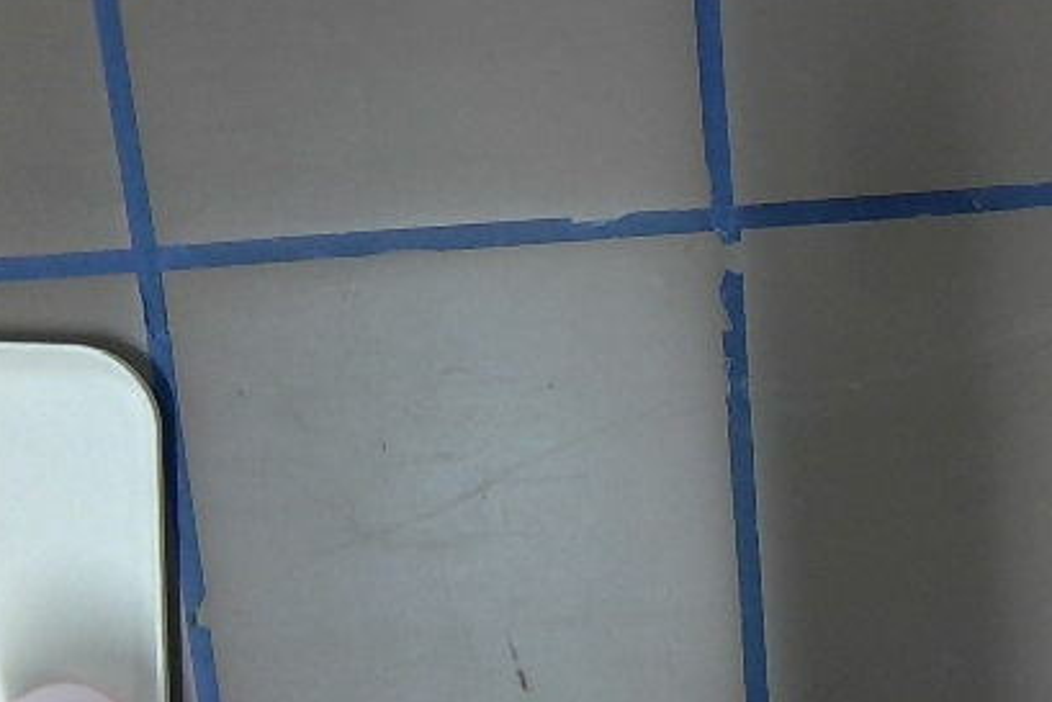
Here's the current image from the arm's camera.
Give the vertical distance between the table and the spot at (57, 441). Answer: It's 0.0 inches up.
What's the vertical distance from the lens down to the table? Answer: The camera is at 19.6 inches.
